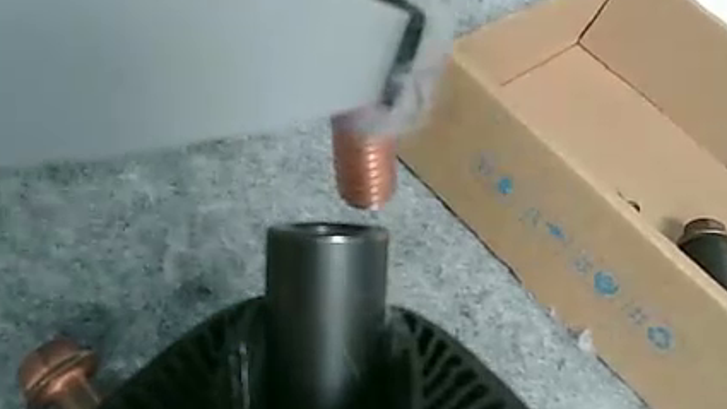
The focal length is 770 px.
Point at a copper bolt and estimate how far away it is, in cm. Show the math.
Location: (57, 372)
Edges: (51, 404), (77, 345)
Size in the image = sqrt((77 - 51)^2 + (404 - 345)^2) = 64 px
True size ≈ 1.4 cm
Depth = focal length * true size / size in the image = 770 * 1.4 / 64 = 16.8 cm
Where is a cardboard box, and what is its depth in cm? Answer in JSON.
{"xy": [611, 94], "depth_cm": 35.4}
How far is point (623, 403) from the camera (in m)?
0.243
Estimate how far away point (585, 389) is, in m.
0.242
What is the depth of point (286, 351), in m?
0.112
